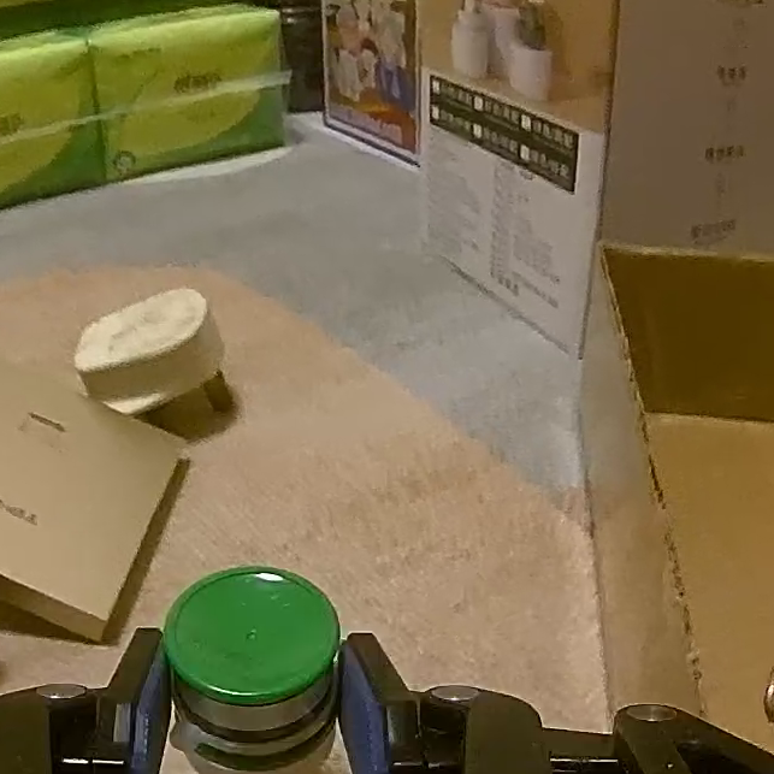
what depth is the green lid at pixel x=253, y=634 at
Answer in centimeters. around 12.9 cm
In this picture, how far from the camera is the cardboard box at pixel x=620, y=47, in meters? around 0.272 m
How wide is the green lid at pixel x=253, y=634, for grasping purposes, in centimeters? around 2.5 cm
